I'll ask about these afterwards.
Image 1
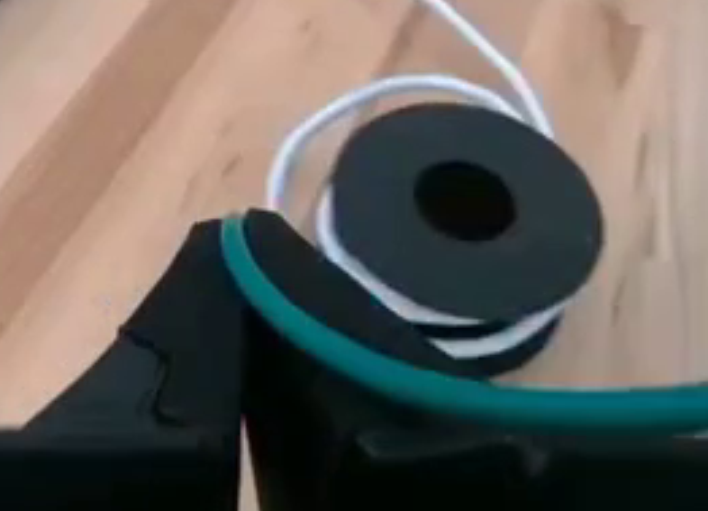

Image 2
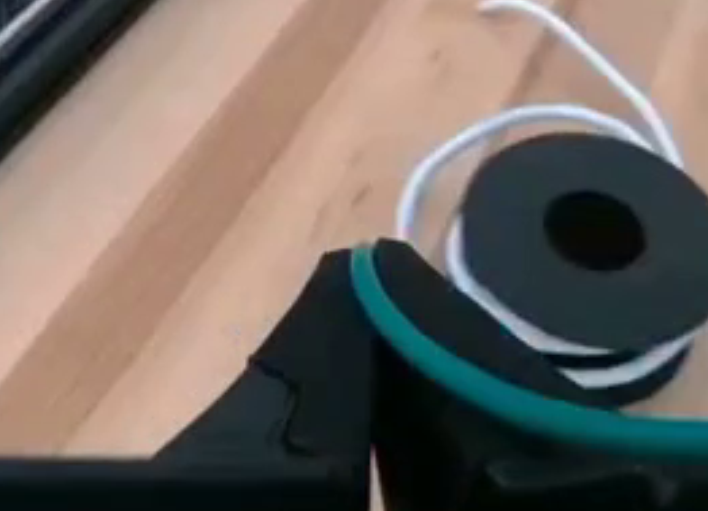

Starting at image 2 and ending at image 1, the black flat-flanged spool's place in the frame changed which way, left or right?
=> Left.
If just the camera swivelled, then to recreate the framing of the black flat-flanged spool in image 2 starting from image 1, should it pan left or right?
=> Left.
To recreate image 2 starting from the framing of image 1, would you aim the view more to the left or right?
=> Left.
